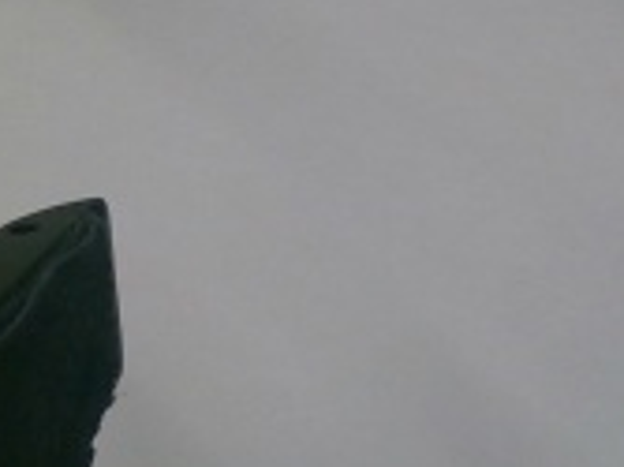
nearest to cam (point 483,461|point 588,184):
Point 483,461.
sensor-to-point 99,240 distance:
9.3 centimetres.
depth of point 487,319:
20.4 centimetres.
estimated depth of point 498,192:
24.2 centimetres.
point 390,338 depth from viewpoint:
19.3 centimetres.
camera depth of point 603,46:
33.0 centimetres.
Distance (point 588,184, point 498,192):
3.5 centimetres.
